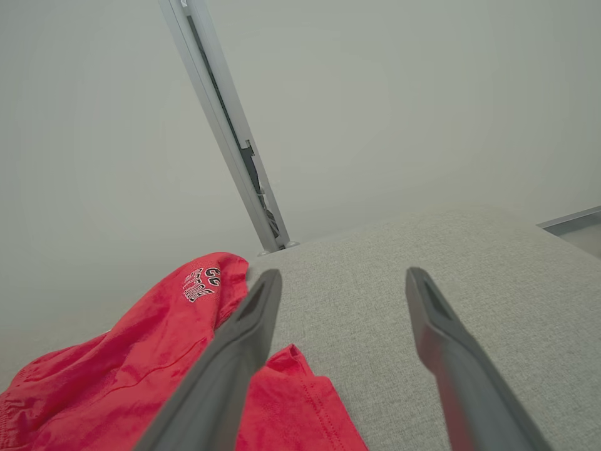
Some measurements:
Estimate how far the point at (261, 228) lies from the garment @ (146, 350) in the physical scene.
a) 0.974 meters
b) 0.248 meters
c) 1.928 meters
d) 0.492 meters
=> d)
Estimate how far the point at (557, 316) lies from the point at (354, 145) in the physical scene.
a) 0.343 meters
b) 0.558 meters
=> b)
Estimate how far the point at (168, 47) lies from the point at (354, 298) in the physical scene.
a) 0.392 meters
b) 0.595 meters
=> b)
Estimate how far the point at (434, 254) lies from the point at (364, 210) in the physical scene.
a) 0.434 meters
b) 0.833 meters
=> a)
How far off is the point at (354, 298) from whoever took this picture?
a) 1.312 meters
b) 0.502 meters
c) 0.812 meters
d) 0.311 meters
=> d)
